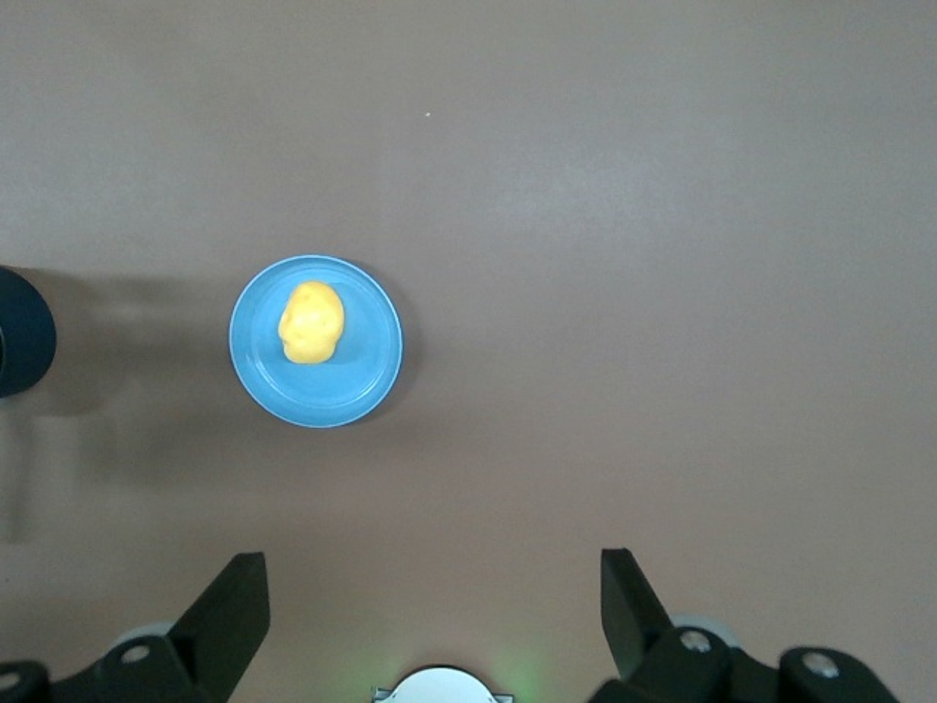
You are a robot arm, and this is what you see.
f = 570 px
### Reading the photo right to left like a line of Arabic text, do you come to the yellow potato after or before the photo's centre? Format: JSON
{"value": "after"}

### Lit by the same flash from equal distance, which of the yellow potato or the blue plate seen at column 330, row 394 would block more of the light? Format: JSON
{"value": "the blue plate"}

### Would someone be mistaken to describe the yellow potato as smaller than the blue plate seen at column 330, row 394? Format: JSON
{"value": "no"}

### If this photo were printed across a two-page spread, which page would the yellow potato be on, right or left? Format: JSON
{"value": "left"}

